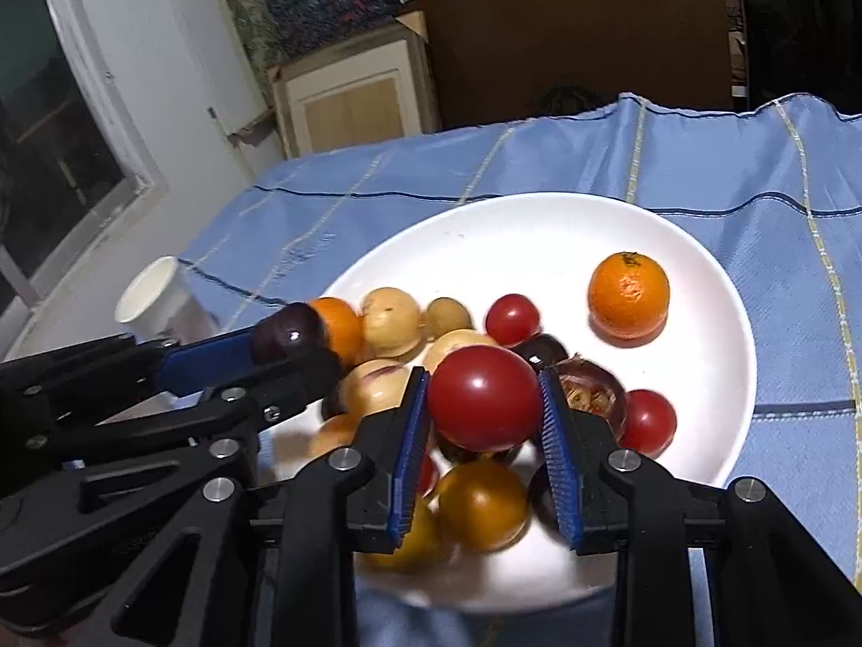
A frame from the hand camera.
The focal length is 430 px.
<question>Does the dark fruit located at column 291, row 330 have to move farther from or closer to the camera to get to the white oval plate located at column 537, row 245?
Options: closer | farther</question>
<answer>farther</answer>
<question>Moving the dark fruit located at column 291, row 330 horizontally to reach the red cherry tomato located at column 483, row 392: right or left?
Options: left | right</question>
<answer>right</answer>
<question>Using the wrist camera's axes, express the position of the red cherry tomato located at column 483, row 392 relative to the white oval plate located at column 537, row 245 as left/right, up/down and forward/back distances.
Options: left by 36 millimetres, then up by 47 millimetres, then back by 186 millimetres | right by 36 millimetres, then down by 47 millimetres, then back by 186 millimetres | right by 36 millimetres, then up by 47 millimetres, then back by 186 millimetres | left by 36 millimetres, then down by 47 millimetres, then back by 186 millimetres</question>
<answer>left by 36 millimetres, then down by 47 millimetres, then back by 186 millimetres</answer>
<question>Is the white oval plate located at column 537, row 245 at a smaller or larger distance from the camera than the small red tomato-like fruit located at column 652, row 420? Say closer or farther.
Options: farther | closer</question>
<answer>farther</answer>
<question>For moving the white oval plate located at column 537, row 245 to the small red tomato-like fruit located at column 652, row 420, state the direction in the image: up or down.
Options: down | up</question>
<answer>down</answer>
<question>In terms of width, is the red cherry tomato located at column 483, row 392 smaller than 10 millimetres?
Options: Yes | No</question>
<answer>No</answer>
